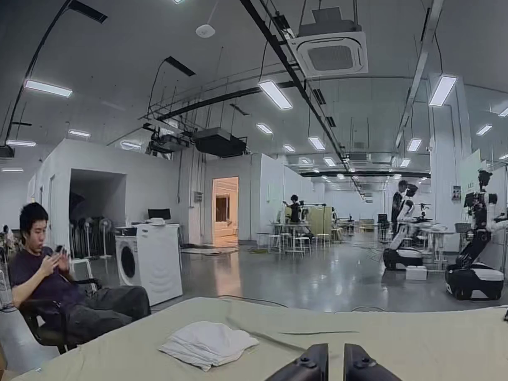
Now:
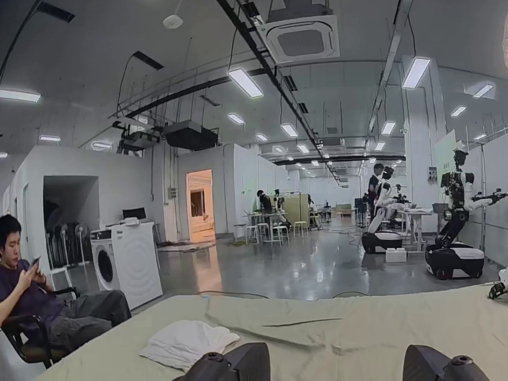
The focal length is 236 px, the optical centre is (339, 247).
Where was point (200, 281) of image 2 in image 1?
[220, 285]
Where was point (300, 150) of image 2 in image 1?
[326, 163]
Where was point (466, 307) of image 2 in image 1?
[481, 328]
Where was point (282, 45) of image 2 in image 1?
[312, 59]
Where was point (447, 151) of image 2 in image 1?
[472, 170]
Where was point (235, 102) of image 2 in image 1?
[264, 112]
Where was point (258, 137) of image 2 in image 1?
[285, 148]
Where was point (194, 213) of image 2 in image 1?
[218, 218]
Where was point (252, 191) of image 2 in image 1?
[277, 200]
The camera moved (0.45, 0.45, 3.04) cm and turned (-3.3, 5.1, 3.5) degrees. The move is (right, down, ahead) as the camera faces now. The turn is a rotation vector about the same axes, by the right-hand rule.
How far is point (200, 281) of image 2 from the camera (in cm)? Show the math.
Match in image 1: (220, 285)
Lens distortion: too large to triangulate
Depth ~ 283.2 cm
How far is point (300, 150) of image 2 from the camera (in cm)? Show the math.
Match in image 1: (326, 163)
Lens distortion: too large to triangulate
Depth ~ 713.6 cm
